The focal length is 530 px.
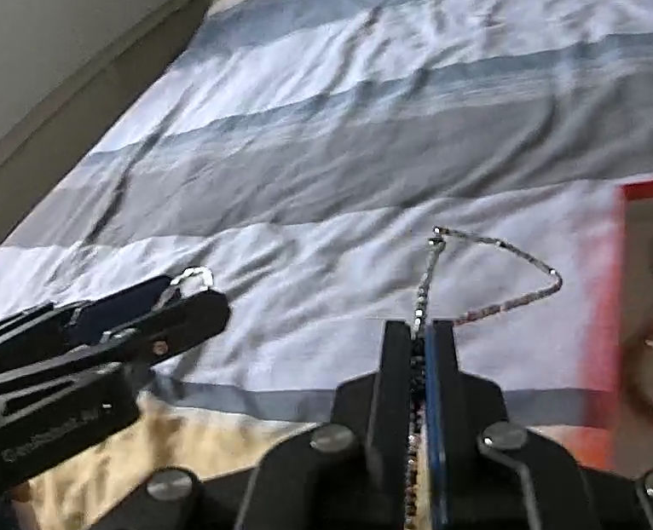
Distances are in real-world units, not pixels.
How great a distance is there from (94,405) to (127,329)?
0.043 m

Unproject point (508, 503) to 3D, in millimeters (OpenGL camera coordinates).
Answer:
(26, -37, -70)

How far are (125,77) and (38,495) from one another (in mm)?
1704

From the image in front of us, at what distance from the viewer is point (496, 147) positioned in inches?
17.75

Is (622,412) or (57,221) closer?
(622,412)

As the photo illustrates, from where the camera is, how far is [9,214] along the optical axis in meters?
1.403

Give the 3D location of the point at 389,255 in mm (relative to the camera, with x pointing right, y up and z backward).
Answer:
(50, 8, -419)

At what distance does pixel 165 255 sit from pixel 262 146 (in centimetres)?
19.4

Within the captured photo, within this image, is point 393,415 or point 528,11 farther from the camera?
point 528,11

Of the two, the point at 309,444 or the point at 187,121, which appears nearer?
the point at 309,444

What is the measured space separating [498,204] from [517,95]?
17.4 cm

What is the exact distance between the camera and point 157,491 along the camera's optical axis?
0.073 meters

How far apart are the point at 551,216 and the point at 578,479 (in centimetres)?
33.6

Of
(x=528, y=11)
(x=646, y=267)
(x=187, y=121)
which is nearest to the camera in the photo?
(x=646, y=267)

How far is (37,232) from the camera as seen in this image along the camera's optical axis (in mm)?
833

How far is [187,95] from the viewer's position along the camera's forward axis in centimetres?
98.6

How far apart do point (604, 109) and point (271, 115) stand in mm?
463

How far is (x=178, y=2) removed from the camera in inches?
77.01

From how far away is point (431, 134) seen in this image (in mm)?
513

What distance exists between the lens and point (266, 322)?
429 millimetres

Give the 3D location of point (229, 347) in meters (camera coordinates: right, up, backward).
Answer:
(-0.081, -0.069, -0.428)

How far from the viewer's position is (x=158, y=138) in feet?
2.856

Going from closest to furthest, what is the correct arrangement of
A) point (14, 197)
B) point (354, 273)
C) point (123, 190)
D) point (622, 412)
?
point (622, 412) < point (354, 273) < point (123, 190) < point (14, 197)
